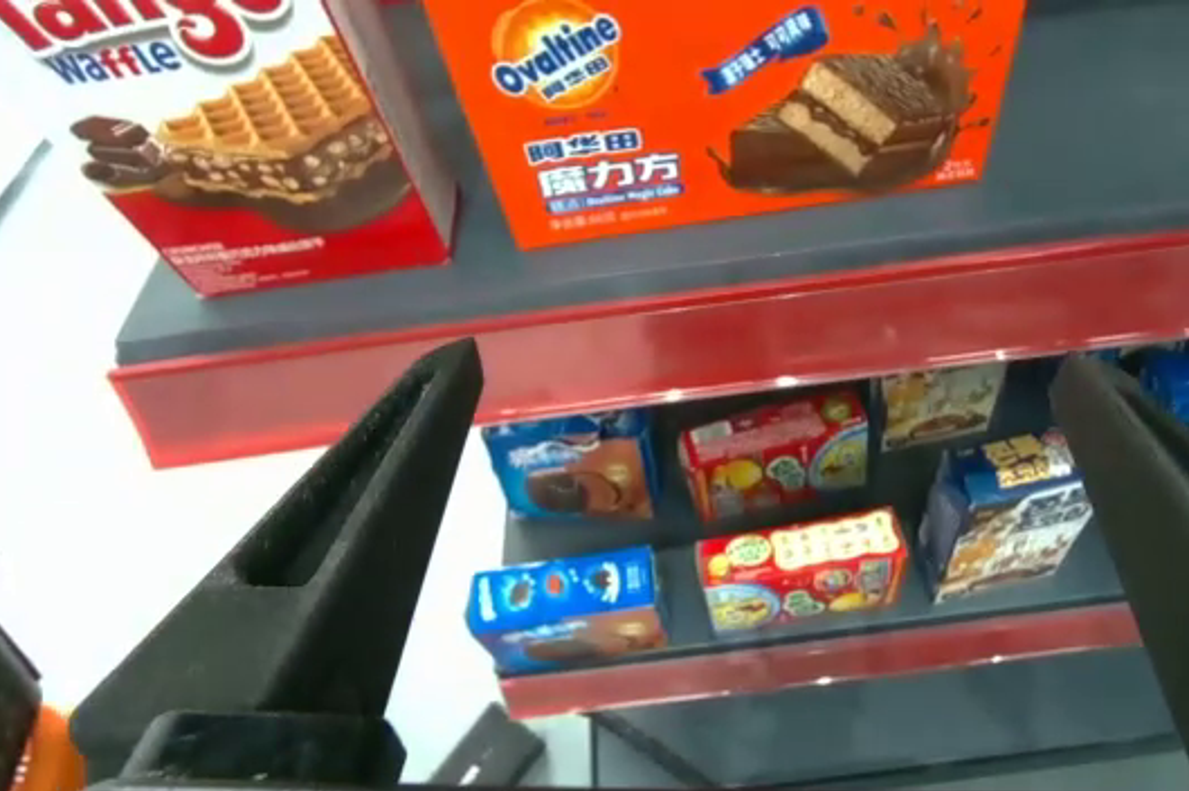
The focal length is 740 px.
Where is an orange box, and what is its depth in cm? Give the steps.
Location: (670, 113)
Opposite edges: (470, 123), (994, 123)
Size in the image = 994 − 470 = 524 px
True size ≈ 16.4 cm
Distance = focal length × true size / size in the image = 740 × 16.4 / 524 = 23.2 cm
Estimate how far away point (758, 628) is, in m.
0.563
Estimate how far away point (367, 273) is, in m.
0.249
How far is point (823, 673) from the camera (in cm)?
57.4
